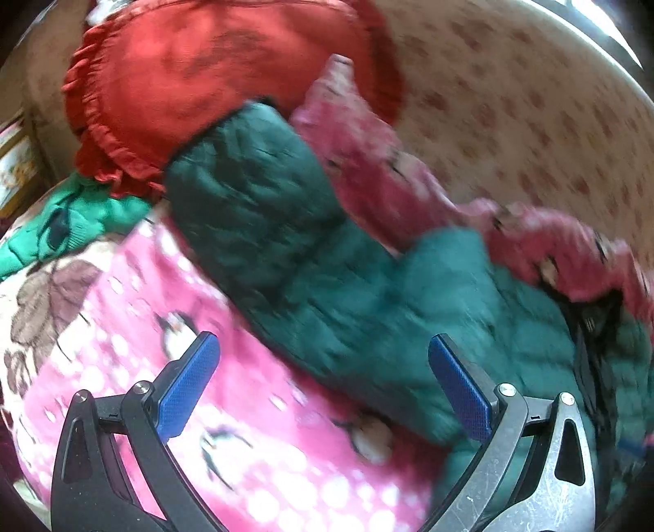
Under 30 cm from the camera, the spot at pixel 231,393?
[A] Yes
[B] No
[A]
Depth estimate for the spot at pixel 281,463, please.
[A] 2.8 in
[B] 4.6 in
[B]
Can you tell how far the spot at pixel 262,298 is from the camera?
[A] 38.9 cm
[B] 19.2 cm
[B]
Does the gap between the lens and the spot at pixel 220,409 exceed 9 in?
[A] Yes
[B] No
[B]
